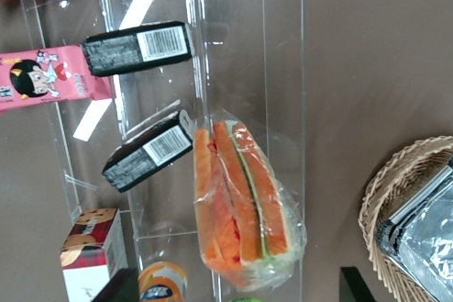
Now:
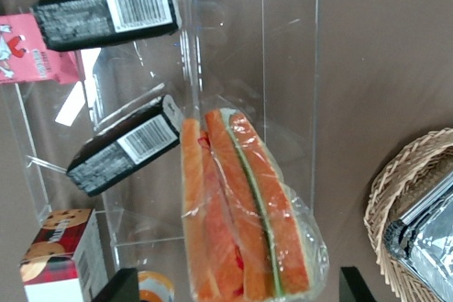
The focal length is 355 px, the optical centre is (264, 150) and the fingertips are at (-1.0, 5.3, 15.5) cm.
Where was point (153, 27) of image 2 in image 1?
[172, 57]
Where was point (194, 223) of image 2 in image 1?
[203, 207]
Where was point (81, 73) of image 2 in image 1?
[112, 93]
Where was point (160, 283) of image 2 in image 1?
[175, 271]
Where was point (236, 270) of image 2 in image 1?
[234, 240]
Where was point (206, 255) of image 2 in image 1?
[212, 229]
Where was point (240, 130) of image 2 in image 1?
[241, 137]
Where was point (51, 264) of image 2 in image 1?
[85, 252]
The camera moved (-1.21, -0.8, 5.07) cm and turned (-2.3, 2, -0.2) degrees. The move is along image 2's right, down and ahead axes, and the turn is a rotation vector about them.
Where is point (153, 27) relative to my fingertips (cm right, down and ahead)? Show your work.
In image 1: (172, 57)
Lens distortion: small
Without the rotation = (172, 57) rotated by (2.3, -2, 0.2) degrees = (158, 40)
Disparity in y = 40 − 27 = 13 px
Pixels from centre = 40 − 150 = -110 px
Depth = (focal length × move down − pixels from centre × move ahead) ÷ disparity = (355 × (-0.8) − (-110) × 5.07) ÷ 13 = (-284 − (-557.7)) ÷ 13 = 273.7 ÷ 13 = 21.1 cm
Right of the camera = (x − centre x) × depth ÷ focal length = (153 − 264) × 21.1 ÷ 355 = -6.6 cm
Down from the camera = (y − centre y) × depth ÷ focal length = (27 − 150) × 21.1 ÷ 355 = -7.3 cm
From the fingertips = (right, down, depth) − fingertips = (-6.6, -7.3, 21.1) − (-1.0, 5.3, 15.5) = (-5.6, -12.6, 5.6) cm
Between the fingers? no
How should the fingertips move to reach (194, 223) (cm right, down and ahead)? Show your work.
In image 1: (203, 207)
Lens distortion: small
Without the rotation = (203, 207) rotated by (2.3, -2, 0.2) degrees = (190, 193)
Disparity in y = 193 − 223 = -30 px
Pixels from centre = 193 − 150 = 43 px
Depth = (focal length × move down − pixels from centre × move ahead) ÷ disparity = (355 × (-0.8) − 43 × 5.07) ÷ (-30) = (-284 − 218.01) ÷ (-30) = -502.01 ÷ (-30) = 16.7 cm
Right of the camera = (x − centre x) × depth ÷ focal length = (194 − 264) × 16.7 ÷ 355 = -3.3 cm
Down from the camera = (y − centre y) × depth ÷ focal length = (223 − 150) × 16.7 ÷ 355 = 3.4 cm
From the fingertips = (right, down, depth) − fingertips = (-3.3, 3.4, 16.7) − (-1.0, 5.3, 15.5) = (-2.3, -1.9, 1.2) cm
Between the fingers? maybe
